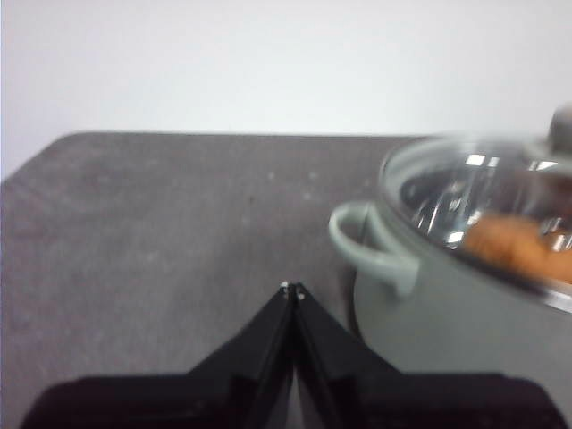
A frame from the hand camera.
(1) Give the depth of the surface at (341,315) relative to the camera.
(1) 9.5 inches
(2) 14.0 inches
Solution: 2
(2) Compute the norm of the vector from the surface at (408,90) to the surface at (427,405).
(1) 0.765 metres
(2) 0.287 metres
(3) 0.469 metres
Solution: 1
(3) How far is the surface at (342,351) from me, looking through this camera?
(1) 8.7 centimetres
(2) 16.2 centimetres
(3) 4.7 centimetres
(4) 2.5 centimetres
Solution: 1
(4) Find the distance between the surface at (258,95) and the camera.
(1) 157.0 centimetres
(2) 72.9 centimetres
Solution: 2
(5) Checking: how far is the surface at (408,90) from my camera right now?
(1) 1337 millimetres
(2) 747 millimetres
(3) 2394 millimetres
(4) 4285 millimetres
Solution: 2
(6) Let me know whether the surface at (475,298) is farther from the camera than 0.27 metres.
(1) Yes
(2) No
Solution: 2
